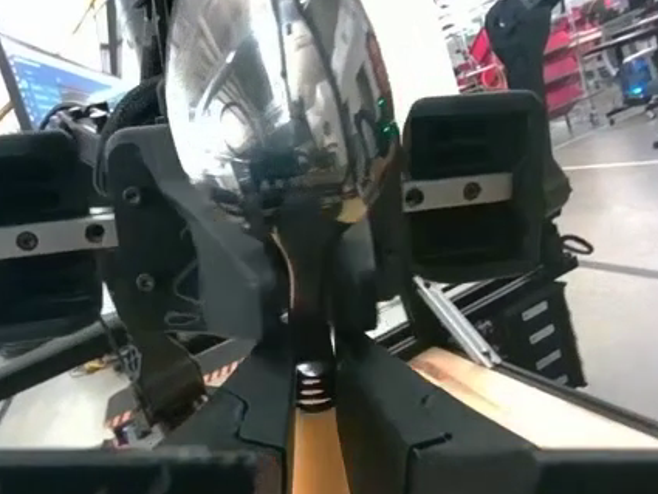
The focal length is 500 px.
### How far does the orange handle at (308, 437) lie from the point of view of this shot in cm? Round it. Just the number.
9

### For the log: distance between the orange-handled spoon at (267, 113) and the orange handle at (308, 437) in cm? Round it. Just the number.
6

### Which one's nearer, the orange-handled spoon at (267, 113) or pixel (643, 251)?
orange-handled spoon at (267, 113)

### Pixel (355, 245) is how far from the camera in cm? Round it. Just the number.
10

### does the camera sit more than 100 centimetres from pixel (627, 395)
Yep

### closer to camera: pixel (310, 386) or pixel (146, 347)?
pixel (310, 386)

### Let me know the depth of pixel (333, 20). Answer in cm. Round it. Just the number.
9

